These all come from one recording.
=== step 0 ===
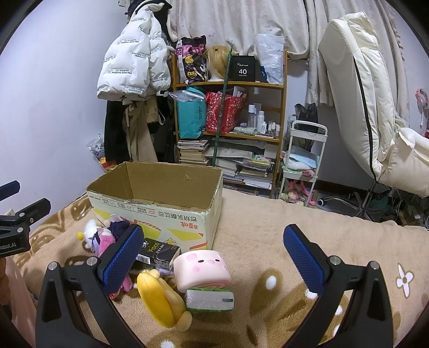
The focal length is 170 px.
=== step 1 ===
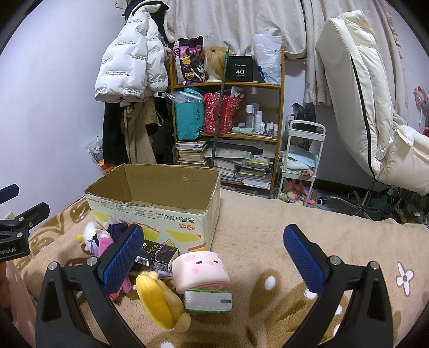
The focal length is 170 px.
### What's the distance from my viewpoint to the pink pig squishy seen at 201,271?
about 7.7 inches

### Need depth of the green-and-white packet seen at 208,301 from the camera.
about 5.8 inches

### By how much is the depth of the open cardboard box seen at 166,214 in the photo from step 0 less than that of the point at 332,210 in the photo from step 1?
27.6 inches

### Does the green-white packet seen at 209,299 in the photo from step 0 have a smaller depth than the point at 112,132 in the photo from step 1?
yes

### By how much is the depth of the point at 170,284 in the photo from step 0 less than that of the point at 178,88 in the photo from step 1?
29.1 inches

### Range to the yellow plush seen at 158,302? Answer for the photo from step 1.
about 5.5 inches

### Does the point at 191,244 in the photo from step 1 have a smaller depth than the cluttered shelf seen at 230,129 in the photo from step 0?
yes

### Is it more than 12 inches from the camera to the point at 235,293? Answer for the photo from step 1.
no

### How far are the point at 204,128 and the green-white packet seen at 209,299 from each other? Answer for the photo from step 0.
about 39.0 inches

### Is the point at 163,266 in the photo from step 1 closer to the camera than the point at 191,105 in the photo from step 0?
yes

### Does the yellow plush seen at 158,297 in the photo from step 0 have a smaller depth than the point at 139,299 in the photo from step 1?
yes

